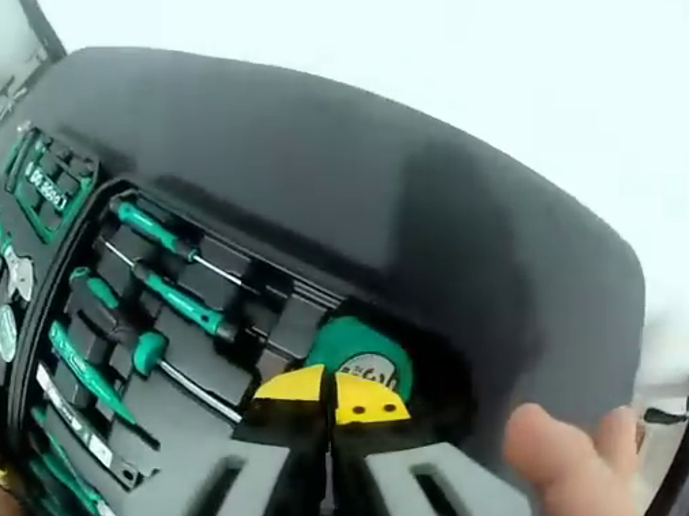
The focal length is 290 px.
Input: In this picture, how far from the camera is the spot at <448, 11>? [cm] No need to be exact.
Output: 14
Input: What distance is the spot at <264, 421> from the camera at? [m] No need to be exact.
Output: 0.07
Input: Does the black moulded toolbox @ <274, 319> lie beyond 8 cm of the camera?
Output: yes
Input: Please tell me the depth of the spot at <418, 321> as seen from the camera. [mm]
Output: 145
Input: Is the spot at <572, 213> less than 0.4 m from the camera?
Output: yes
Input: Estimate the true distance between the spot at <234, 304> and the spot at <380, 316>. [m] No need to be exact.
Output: 0.08
